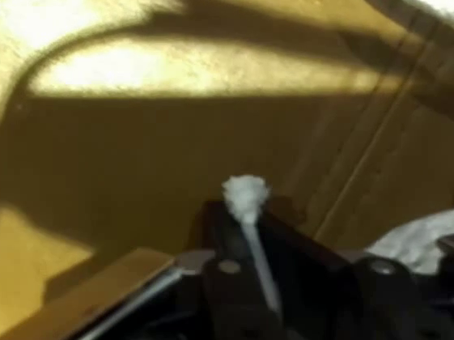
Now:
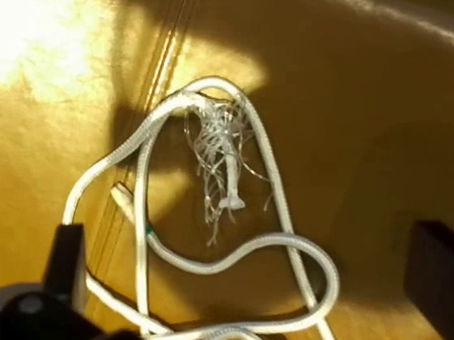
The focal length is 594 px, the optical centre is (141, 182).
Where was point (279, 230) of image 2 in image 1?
out of view
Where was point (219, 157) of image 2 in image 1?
out of view
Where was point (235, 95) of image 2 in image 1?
out of view
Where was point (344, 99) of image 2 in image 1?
out of view
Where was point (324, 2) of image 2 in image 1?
out of view
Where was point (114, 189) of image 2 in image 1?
out of view
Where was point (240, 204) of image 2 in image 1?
out of view
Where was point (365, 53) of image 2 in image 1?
out of view
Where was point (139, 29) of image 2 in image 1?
out of view
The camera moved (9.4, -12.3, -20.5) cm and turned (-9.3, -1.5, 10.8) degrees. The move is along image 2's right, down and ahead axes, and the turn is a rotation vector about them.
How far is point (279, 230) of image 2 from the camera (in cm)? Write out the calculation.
In image 1: out of view, so can't triangulate
Depth ≈ 32.8 cm
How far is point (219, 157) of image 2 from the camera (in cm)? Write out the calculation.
In image 1: out of view, so can't triangulate
Depth ≈ 32.7 cm
